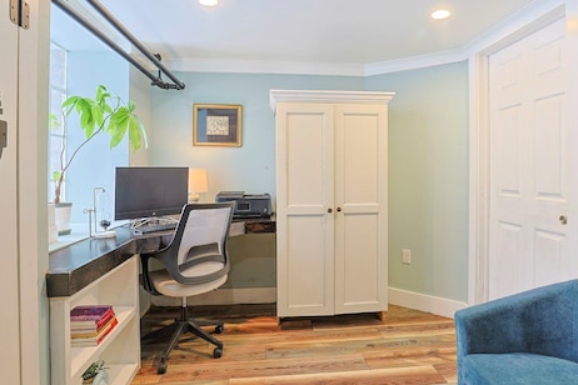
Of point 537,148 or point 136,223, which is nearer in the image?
point 537,148

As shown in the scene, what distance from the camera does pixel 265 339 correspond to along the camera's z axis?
8.40ft

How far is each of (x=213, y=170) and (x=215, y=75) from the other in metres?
0.92

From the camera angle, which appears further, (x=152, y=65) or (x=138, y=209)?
(x=152, y=65)

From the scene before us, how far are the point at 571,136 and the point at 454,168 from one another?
1025mm

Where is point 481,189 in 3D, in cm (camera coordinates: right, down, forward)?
(158, -3, 256)

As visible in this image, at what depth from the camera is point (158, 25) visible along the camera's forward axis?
228 centimetres

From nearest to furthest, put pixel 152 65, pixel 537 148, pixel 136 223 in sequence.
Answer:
pixel 537 148, pixel 136 223, pixel 152 65

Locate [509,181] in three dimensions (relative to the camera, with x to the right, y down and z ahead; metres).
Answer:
(1.67, -0.09, 2.34)

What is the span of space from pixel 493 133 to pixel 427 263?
1267mm

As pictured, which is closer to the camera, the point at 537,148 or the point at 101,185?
the point at 537,148

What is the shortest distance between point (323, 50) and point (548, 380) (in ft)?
8.37

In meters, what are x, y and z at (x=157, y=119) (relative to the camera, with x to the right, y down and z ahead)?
(-1.24, -0.71, 3.08)

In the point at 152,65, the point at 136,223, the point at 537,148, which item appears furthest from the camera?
the point at 152,65

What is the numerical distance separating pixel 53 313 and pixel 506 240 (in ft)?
9.18

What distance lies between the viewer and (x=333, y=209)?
2.66 meters

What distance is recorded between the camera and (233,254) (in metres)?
3.21

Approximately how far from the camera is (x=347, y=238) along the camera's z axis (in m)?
2.70

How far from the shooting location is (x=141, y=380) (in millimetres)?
2107

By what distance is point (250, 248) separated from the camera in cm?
321

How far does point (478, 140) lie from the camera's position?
2.53 metres

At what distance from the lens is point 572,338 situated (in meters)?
1.49

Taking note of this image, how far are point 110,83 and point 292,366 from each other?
251 centimetres
